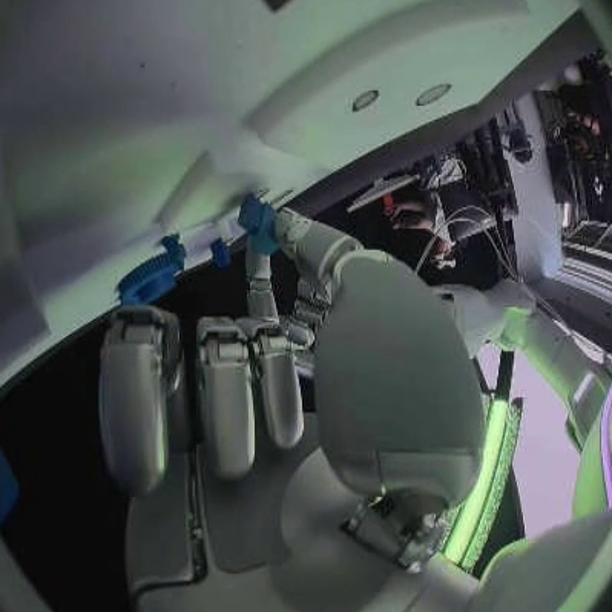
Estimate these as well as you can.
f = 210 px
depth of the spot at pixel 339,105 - 67 millimeters
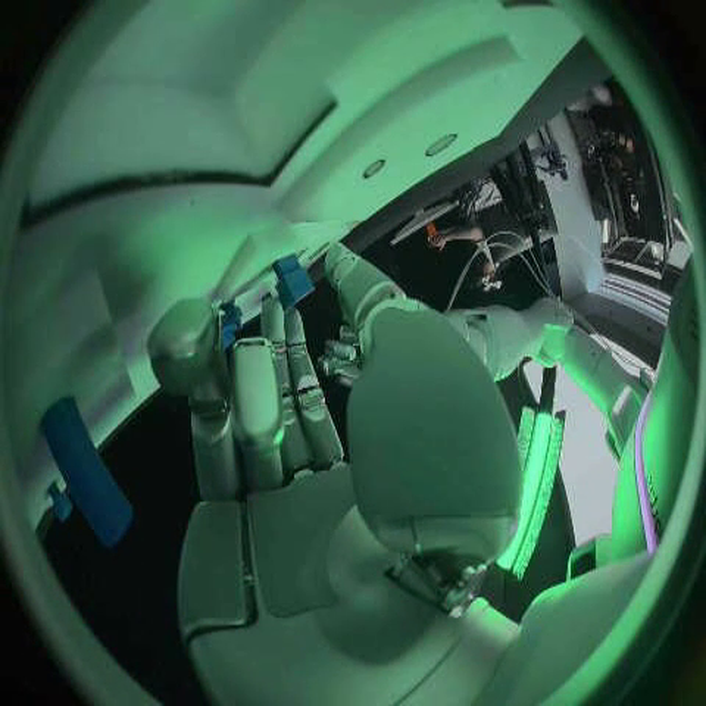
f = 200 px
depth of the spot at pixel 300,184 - 74 millimeters
